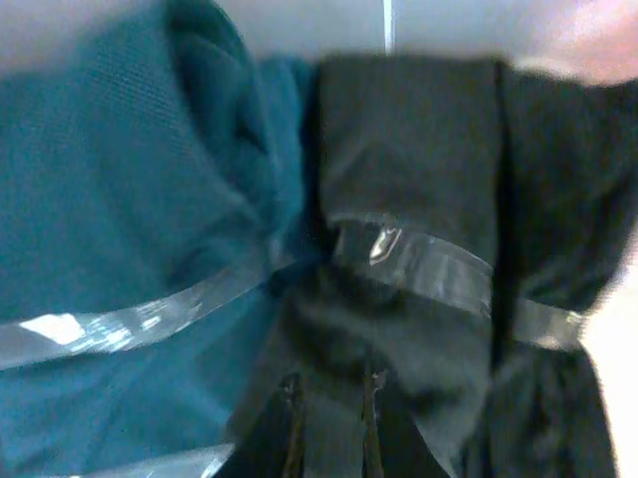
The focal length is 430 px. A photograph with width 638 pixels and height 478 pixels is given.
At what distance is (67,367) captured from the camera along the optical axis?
0.127m

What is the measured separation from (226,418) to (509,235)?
10.5cm

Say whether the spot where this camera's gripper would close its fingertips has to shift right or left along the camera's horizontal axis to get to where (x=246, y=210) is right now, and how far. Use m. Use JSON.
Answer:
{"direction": "left", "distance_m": 0.018}

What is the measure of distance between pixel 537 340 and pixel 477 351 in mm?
22

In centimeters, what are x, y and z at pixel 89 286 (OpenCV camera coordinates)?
(-6.3, 1.3, 11.8)

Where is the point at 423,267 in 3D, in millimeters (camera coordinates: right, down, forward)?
(30, 8, 126)

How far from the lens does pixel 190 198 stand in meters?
0.106

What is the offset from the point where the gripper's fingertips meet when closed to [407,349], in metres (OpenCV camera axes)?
(0.025, -0.004, 0.025)

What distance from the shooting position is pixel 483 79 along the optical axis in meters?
0.136

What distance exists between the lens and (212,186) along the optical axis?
105 millimetres

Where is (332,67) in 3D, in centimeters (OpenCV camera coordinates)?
(0.4, -5.5, 13.7)

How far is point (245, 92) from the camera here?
0.359 feet

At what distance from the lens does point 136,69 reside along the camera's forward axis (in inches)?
3.75

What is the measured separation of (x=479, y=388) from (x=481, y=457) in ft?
0.075

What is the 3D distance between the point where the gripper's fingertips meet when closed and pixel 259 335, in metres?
0.043

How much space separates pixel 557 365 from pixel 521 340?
0.050 feet

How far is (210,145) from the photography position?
0.342 feet

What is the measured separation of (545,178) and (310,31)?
4.22 inches

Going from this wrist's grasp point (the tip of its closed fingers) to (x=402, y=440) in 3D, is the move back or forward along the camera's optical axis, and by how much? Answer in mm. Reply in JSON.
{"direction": "back", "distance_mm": 31}

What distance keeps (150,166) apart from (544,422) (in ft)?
0.435

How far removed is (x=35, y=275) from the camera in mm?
119

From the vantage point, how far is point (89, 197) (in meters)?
0.109
